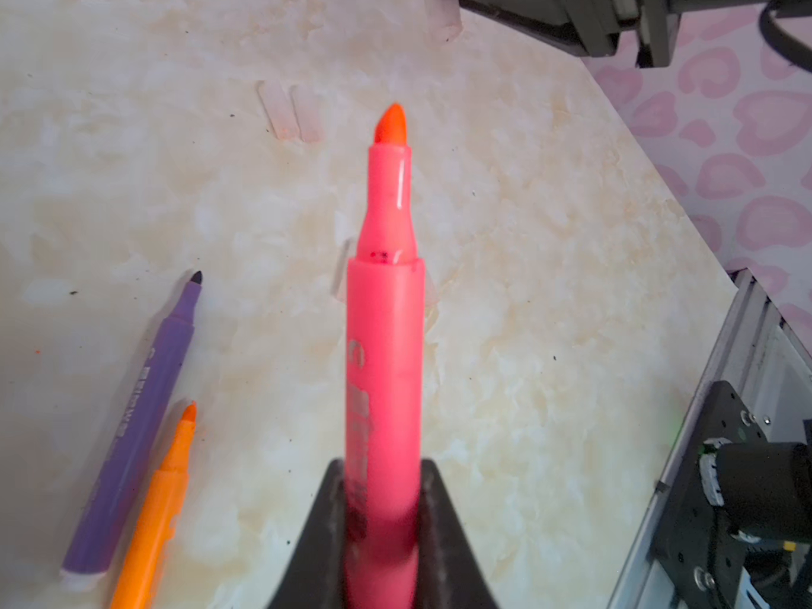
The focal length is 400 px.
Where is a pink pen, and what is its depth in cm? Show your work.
Position in the image: (384, 268)
Endpoints: (346, 357), (422, 358)
Apparent size = sqrt((422 - 346)**2 + (358 - 357)**2) = 76 px
Physical size ~ 1.3 cm
Depth = focal length * physical size / apparent size = 400 * 1.3 / 76 = 6.8 cm
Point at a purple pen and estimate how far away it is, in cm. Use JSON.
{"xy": [119, 481], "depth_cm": 16.1}
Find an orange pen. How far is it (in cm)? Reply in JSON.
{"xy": [163, 506], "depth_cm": 16.3}
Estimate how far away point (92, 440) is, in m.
0.171
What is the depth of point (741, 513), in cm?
29.6
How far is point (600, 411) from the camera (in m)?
0.312
